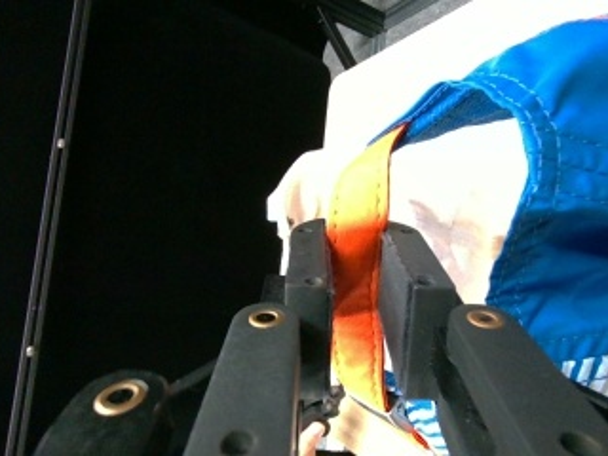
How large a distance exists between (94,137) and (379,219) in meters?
1.198

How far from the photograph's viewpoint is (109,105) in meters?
1.155

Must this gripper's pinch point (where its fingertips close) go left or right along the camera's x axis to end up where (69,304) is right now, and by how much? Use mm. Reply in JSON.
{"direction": "left", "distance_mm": 613}

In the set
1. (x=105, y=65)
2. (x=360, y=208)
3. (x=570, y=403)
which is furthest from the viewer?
(x=105, y=65)

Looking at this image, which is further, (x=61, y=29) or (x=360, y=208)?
(x=61, y=29)

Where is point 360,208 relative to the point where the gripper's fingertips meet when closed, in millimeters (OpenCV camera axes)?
(4, -12, 4)

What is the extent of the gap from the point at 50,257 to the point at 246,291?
542mm

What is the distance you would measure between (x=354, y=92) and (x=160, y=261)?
2.555ft

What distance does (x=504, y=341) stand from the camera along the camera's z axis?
0.216 ft

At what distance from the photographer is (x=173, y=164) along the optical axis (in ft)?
4.046

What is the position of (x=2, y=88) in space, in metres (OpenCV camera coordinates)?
(-0.744, -0.346, 1.038)

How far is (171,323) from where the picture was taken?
1.204m

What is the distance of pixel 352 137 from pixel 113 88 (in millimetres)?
819

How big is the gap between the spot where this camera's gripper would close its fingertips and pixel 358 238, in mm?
7

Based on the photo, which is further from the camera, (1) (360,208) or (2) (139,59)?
(2) (139,59)

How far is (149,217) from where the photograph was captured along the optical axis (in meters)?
1.187

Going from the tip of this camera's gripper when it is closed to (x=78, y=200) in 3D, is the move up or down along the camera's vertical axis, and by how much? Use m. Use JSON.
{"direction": "up", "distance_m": 0.079}

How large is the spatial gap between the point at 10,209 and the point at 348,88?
2.896ft

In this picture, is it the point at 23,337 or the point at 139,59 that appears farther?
the point at 139,59

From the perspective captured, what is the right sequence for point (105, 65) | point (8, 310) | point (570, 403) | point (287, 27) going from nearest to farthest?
point (570, 403) → point (8, 310) → point (105, 65) → point (287, 27)

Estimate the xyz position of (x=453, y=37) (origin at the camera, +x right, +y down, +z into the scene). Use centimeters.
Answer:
(18.9, -24.2, 51.5)

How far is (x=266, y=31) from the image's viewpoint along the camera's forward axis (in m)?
1.458

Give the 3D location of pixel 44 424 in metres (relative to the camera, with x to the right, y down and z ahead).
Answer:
(-0.644, 0.489, 1.040)

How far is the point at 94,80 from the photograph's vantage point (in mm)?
1141

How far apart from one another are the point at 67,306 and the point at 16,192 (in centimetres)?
31.0

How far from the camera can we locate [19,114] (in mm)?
1052

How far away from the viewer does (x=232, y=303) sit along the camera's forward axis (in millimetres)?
1296
